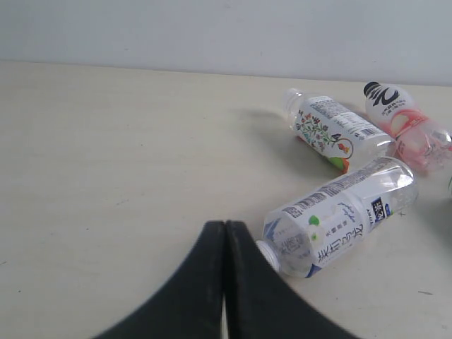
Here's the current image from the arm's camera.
In this image, the white-labelled bottle at (339,215) sits on the gripper's right.
